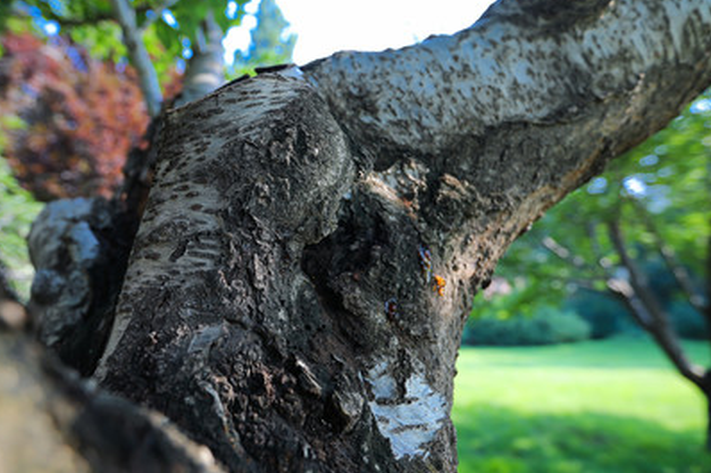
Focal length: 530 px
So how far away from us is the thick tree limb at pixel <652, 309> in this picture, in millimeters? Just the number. 3249
